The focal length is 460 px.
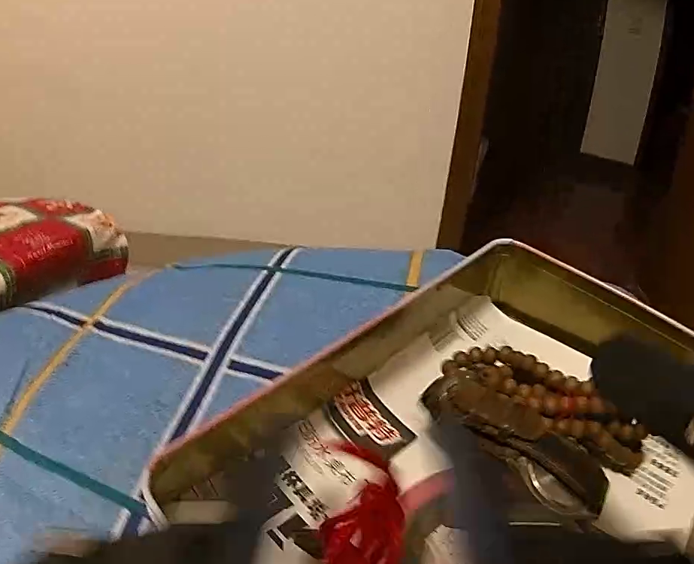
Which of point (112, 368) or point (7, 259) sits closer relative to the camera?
point (112, 368)

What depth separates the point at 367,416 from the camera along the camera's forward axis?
18.4 centimetres

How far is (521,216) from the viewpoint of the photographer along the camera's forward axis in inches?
77.09

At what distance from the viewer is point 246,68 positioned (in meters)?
1.085

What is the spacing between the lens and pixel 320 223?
4.329ft

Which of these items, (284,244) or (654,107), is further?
(654,107)

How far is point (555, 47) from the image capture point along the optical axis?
2308 mm

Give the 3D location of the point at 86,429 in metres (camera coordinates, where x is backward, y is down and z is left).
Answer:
(-0.169, 0.061, 0.112)

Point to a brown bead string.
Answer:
(539, 389)

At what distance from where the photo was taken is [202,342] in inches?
8.53

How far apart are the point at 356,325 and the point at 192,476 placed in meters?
0.123

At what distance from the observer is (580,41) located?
2264 millimetres

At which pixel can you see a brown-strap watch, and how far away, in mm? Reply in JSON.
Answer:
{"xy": [557, 465], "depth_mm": 145}

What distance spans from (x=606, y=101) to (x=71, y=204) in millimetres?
2971

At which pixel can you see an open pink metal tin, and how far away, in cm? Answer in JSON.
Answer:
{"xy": [313, 367], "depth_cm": 15.6}

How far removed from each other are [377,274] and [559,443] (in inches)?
5.87

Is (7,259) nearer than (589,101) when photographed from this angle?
Yes

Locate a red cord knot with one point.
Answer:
[362,532]

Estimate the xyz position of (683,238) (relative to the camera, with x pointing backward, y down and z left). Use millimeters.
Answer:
(-1211, -156, -1088)

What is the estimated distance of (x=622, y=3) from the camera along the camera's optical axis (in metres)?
2.065

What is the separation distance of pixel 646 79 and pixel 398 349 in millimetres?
3115
